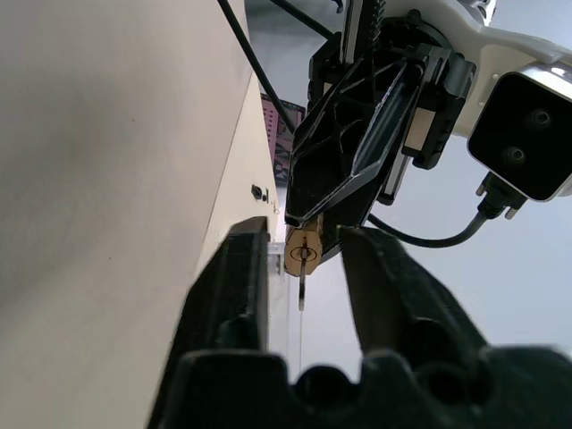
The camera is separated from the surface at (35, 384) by 15.4 centimetres.
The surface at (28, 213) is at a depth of 14.4 centimetres.
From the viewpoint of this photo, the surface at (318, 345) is 67.1 centimetres away.
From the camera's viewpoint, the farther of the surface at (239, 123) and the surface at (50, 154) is the surface at (239, 123).
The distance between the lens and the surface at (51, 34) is 15.1 centimetres.
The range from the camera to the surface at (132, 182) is 22.8 centimetres.
